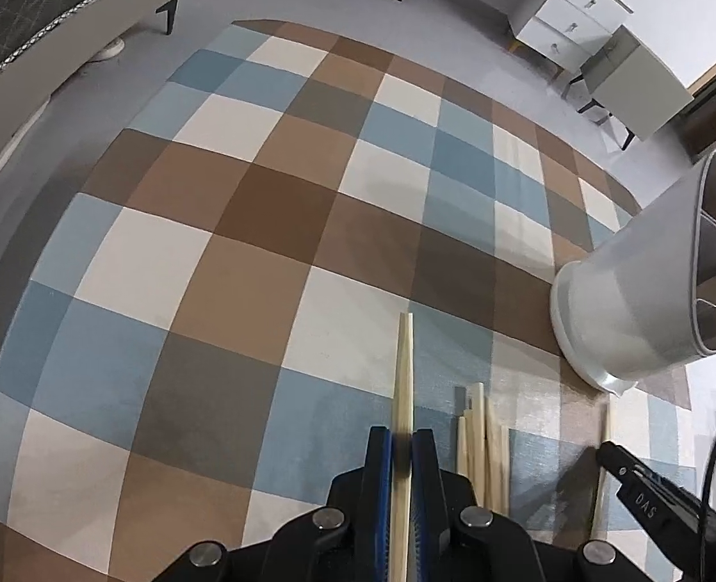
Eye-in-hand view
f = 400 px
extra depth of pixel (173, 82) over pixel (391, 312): 3 cm
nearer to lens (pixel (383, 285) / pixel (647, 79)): pixel (383, 285)
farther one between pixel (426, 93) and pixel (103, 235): pixel (426, 93)
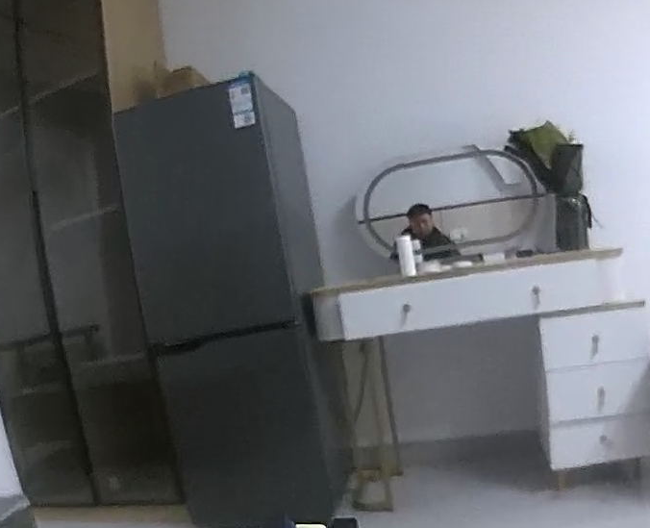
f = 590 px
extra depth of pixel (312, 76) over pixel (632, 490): 65 cm
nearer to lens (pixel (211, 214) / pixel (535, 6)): pixel (211, 214)
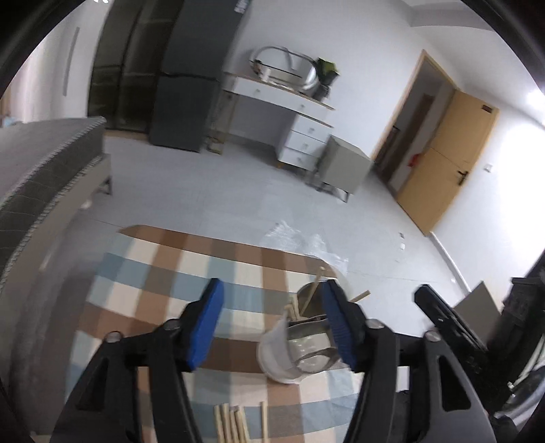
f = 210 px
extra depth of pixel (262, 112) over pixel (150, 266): 150 cm
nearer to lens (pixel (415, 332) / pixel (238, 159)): pixel (415, 332)
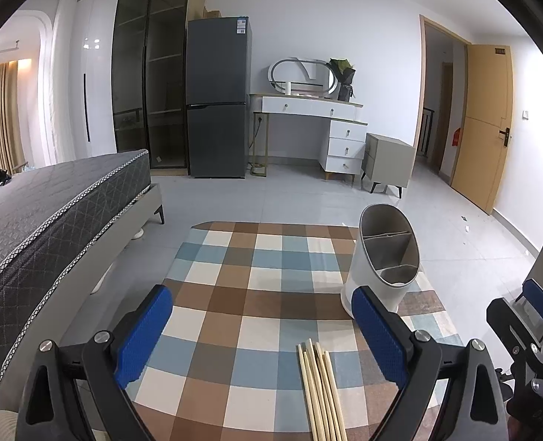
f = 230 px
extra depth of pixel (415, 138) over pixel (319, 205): 54 cm
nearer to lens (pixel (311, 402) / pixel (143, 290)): pixel (311, 402)
